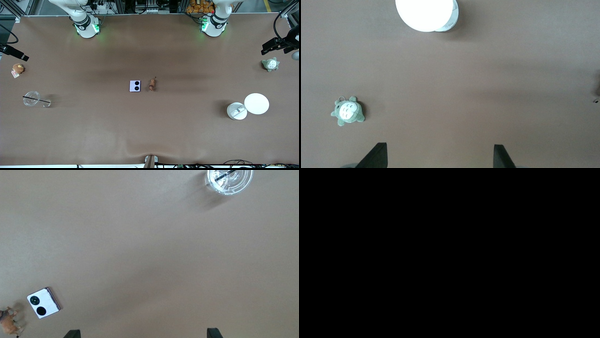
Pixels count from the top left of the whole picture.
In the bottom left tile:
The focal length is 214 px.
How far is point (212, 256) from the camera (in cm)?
63.8
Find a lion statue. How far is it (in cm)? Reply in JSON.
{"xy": [4, 321], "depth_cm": 68.0}
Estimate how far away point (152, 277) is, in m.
0.659
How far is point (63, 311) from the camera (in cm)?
69.5
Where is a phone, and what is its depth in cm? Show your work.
Location: (43, 303)
Edges: (37, 291), (50, 314)
Span in the image = √((50 − 37)² + (314 − 291)²) = 26 px
Actual span ≈ 8.6 cm
Distance = focal length × actual span / span in the image = 214 × 8.6 / 26 = 70.8 cm
